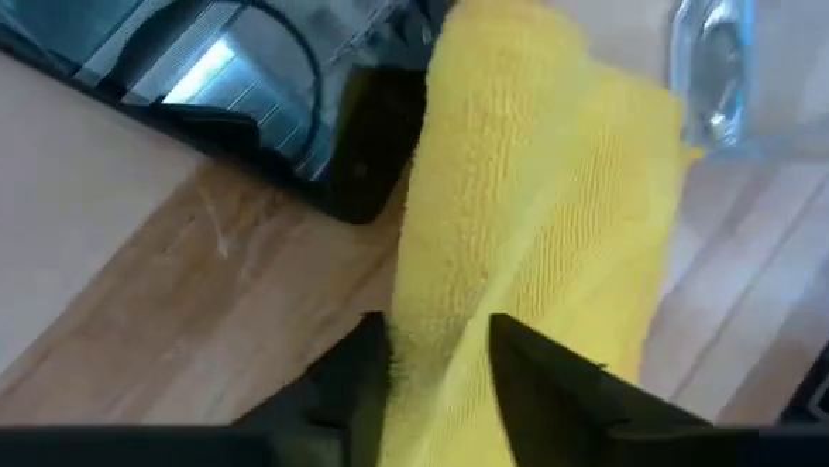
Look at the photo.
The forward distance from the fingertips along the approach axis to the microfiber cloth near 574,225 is 4.9 centimeters.
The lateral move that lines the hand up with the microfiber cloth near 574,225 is 4.7 centimeters to the right.
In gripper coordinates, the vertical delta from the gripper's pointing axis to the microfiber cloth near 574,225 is 1.4 centimeters up.
